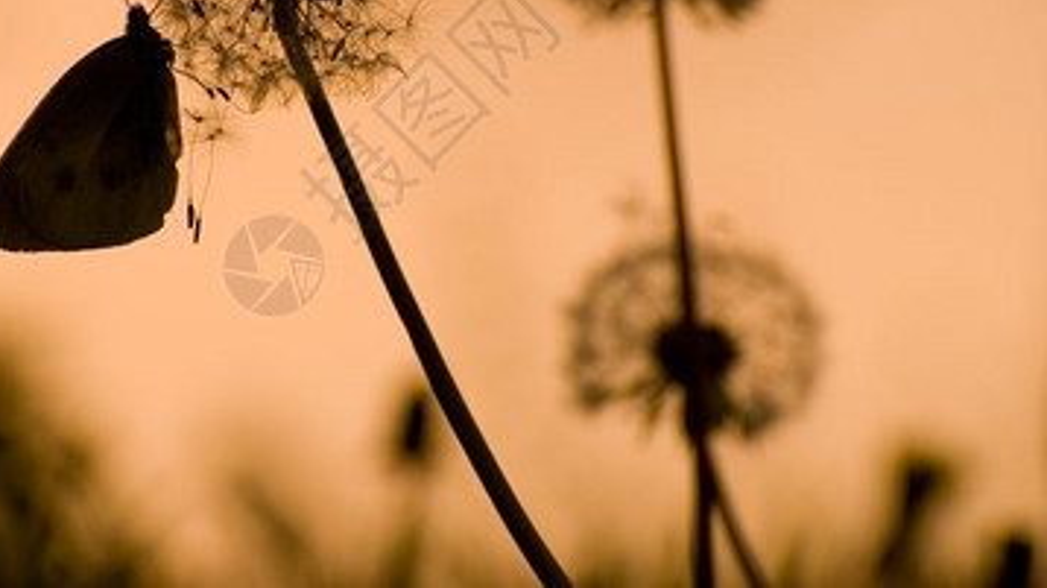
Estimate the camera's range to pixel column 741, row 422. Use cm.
about 41.3 centimetres
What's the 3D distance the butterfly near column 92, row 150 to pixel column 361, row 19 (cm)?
about 5.7 centimetres
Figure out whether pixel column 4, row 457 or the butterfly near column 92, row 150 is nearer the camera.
the butterfly near column 92, row 150
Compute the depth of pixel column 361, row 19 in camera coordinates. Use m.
about 0.305 metres
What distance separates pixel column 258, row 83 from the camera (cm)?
about 29.4 centimetres
